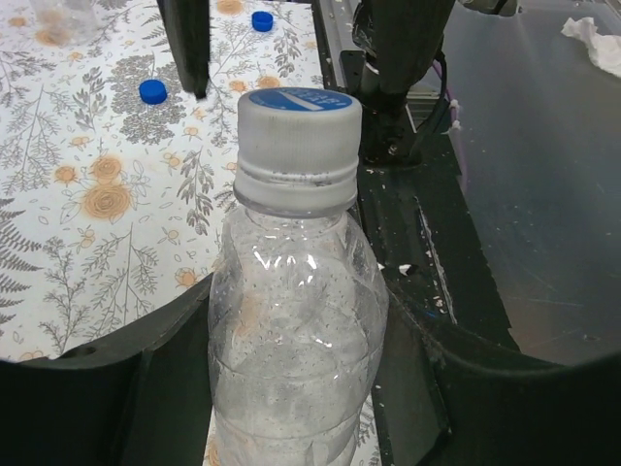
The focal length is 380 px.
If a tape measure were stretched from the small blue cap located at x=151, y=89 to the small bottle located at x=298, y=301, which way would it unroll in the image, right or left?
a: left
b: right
b
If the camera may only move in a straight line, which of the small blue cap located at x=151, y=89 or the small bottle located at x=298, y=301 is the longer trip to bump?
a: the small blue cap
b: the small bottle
a
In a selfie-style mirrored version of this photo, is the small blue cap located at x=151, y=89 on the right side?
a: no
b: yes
b
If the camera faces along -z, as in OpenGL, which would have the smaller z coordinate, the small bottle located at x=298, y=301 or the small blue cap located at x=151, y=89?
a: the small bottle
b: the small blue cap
b
